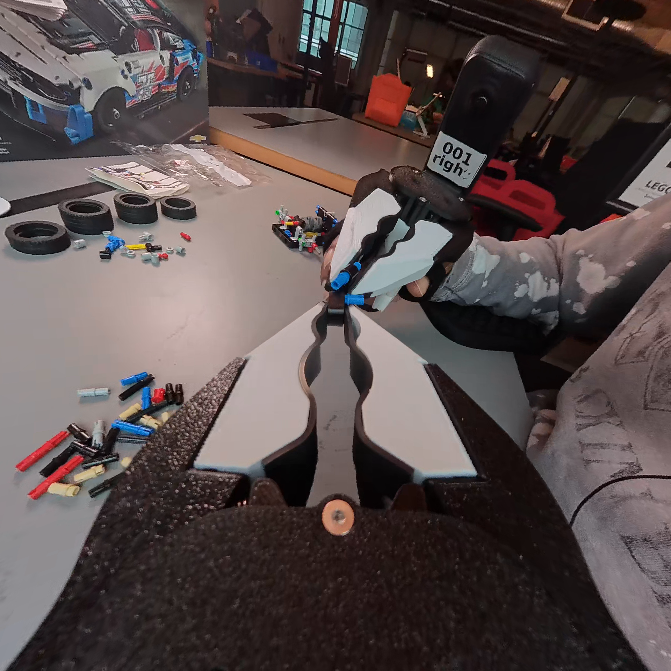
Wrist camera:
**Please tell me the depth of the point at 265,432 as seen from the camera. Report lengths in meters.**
0.072 m from the camera.

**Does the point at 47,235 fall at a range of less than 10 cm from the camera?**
no

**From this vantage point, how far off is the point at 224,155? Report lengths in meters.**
It's about 0.568 m away.

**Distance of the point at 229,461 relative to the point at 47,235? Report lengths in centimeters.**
I get 37.1 cm.

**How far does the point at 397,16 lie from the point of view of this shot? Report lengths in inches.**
It's roughly 174.9 in from the lens.

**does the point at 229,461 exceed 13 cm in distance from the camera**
no

